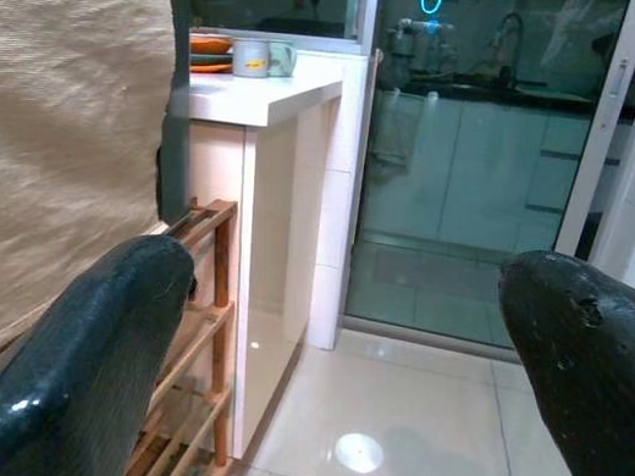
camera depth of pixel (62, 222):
0.39 metres.
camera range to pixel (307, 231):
1.11 metres.
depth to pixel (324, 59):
1.10 metres.
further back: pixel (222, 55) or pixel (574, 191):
Pixel (574, 191).
